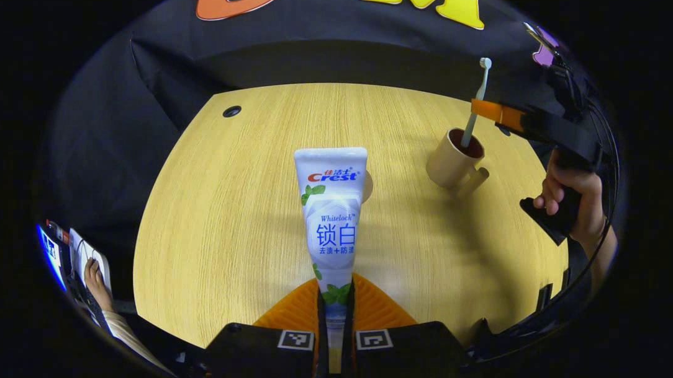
Operator: checking depth order, the desk seen at (235, 219) or point (352, 83) nearer the camera?
(A) point (352, 83) (B) the desk seen at (235, 219)
Robot: (B)
Operator: How far apart, point to point, are point (261, 219) and the cup seen at (456, 160)?
(A) 17.0 cm (B) 33.4 cm (C) 65.4 cm (D) 8.7 cm
Robot: (B)
Operator: How far would I have to move to get from the desk seen at (235, 219) to point (352, 83) in a straight line?
(A) 24.1 cm (B) 53.6 cm (C) 36.0 cm
Robot: (B)
Operator: Measure point (254, 219) to point (356, 142), straight line.
(A) 53.1 cm (B) 25.8 cm
Robot: (B)
Operator: How far is point (413, 184) from me, looking through this camera?
(A) 75.2 cm (B) 15.6 cm (C) 34.3 cm
Robot: (C)
Operator: In terms of distance to the camera, which is greater: point (462, 235) or point (356, 142)?
(A) point (462, 235) (B) point (356, 142)
Robot: (B)
Operator: Check whether point (189, 162) lies at a greater depth than the cup seen at (456, 160).
(A) No (B) Yes
Robot: (B)
Operator: What depth would a depth sensor at the camera report for point (261, 219)?
(A) 48.6 cm (B) 30.1 cm
Robot: (B)
